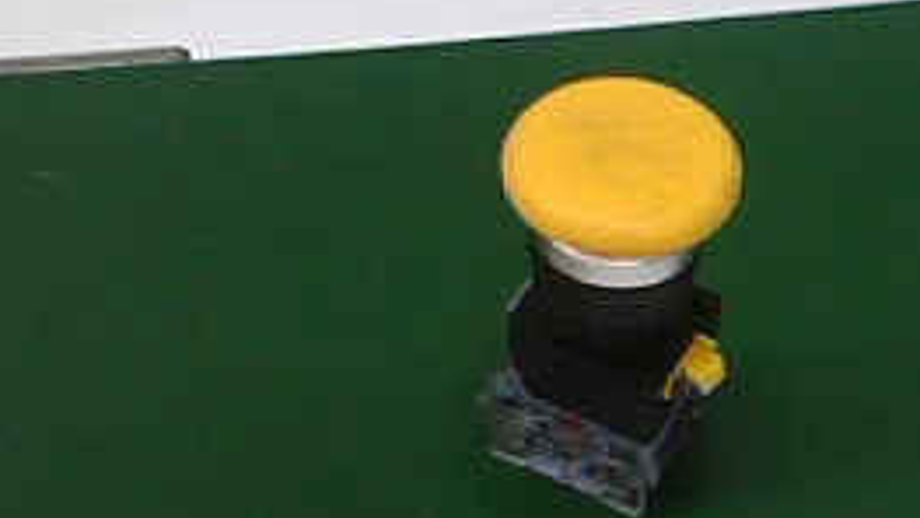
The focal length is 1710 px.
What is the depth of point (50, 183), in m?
0.37
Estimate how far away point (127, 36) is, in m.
0.50
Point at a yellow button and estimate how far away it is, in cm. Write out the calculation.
Pixel: (617, 162)
Opposite edges: (505, 168), (739, 168)
Size in the image = 739 - 505 = 234 px
Actual size ≈ 3.7 cm
Distance = focal length × actual size / size in the image = 1710 × 3.7 / 234 = 27.0 cm
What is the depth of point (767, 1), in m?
0.52
